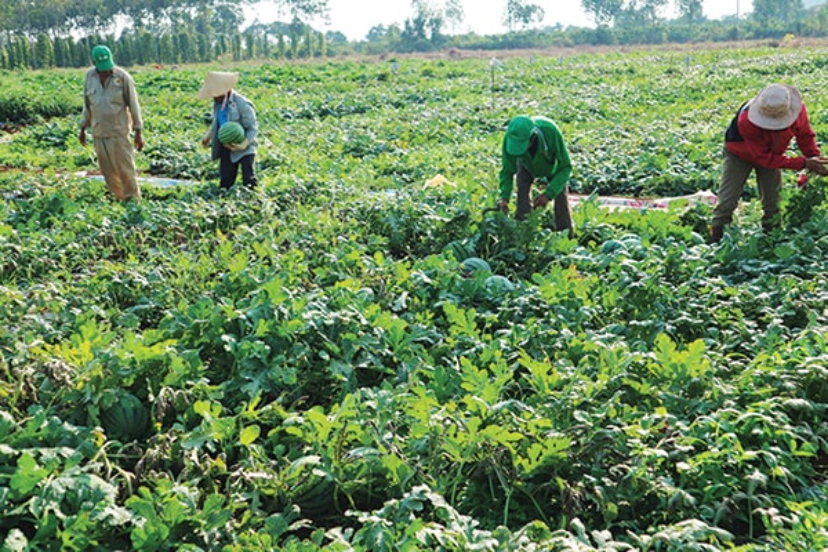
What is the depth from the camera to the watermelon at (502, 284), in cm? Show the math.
Edges: (485, 285), (515, 285)
True size parallel to the image plane: about 20.9 cm
Apparent size = 515 - 485 = 30 px
Focal length: about 790 px
Depth = focal length * true size / apparent size = 790 * 20.9 / 30 = 550.4 cm
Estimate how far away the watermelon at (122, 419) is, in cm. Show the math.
Edges: (124, 390), (124, 441)
True size parallel to the image plane: about 25.6 cm
Apparent size = 441 - 390 = 51 px
Depth = focal length * true size / apparent size = 790 * 25.6 / 51 = 396.5 cm
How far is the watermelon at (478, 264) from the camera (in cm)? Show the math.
Edges: (462, 264), (489, 265)
True size parallel to the image plane: about 21.5 cm
Apparent size = sqrt((489 - 462)^2 + (265 - 264)^2) = 27 px
Depth = focal length * true size / apparent size = 790 * 21.5 / 27 = 629.1 cm
